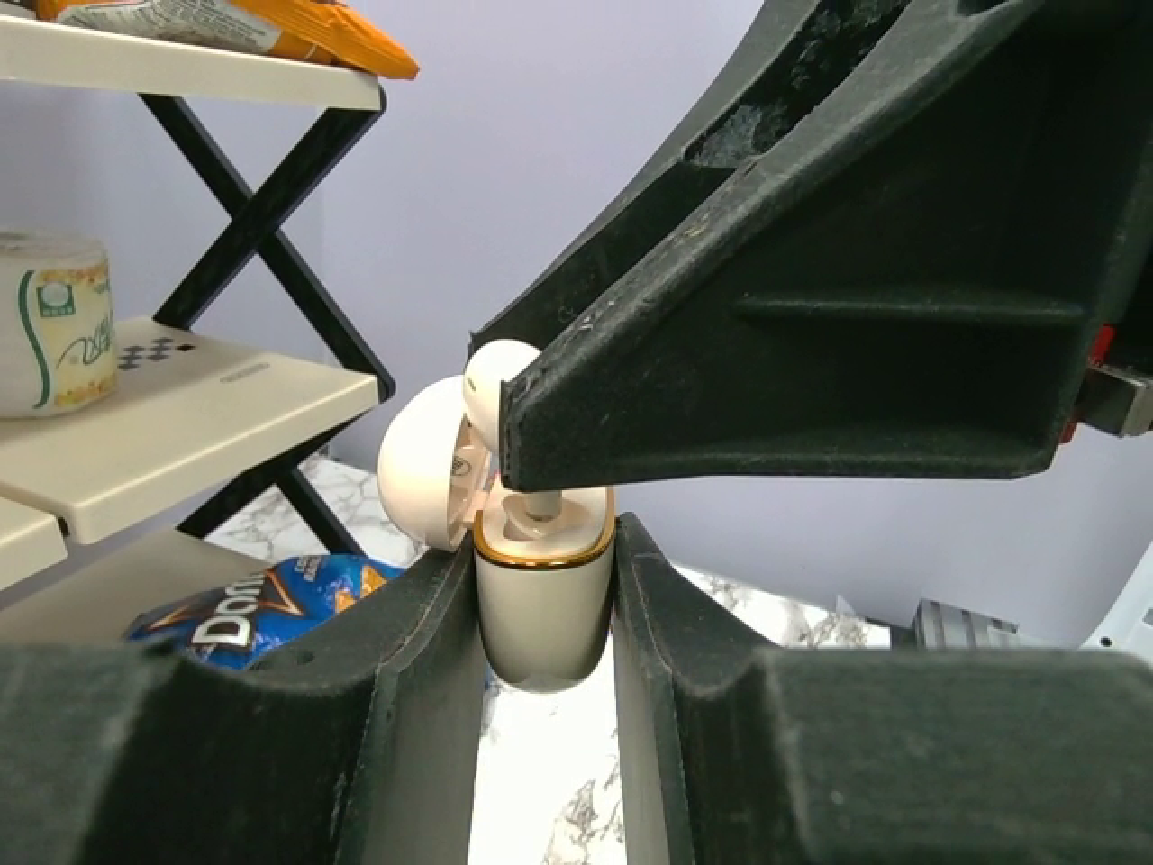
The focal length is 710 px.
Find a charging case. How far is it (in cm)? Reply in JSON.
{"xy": [543, 568], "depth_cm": 10.2}
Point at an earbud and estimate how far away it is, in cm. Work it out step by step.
Pixel: (498, 361)
Opposite edges: (473, 428), (511, 340)
Size in the image = sqrt((511 - 473)^2 + (428 - 340)^2) = 96 px
Real size: about 1.4 cm
Distance from the camera = focal length * real size / size in the image = 710 * 1.4 / 96 = 10.4 cm
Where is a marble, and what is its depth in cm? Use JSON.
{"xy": [546, 810], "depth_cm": 47.3}
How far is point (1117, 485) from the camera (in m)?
0.627
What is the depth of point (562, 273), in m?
0.108
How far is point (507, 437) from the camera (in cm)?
9.1
